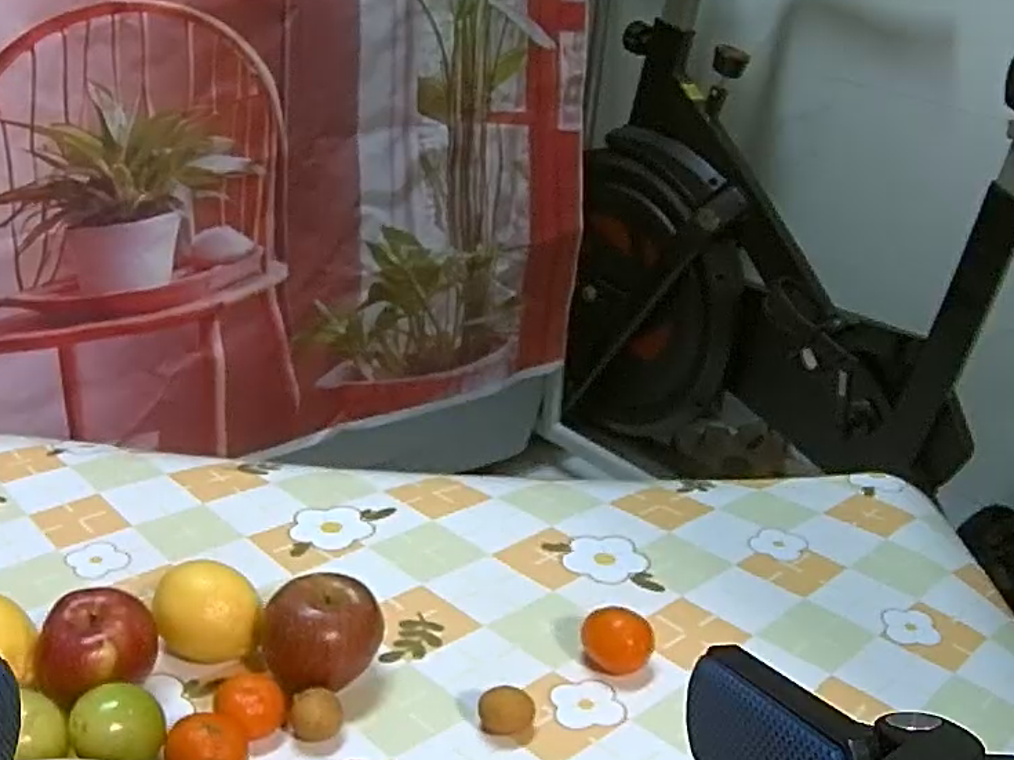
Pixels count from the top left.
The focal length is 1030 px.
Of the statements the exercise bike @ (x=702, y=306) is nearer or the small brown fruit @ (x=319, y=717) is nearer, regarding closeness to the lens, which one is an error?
the exercise bike is nearer
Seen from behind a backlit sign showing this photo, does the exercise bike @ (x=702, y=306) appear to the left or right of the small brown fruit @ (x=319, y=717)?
left
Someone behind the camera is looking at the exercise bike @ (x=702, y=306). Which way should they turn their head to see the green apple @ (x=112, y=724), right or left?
left
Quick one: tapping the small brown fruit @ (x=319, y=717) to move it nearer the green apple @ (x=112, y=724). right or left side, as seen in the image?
right
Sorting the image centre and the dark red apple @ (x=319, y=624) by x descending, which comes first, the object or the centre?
the centre
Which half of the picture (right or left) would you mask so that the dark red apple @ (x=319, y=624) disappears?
left
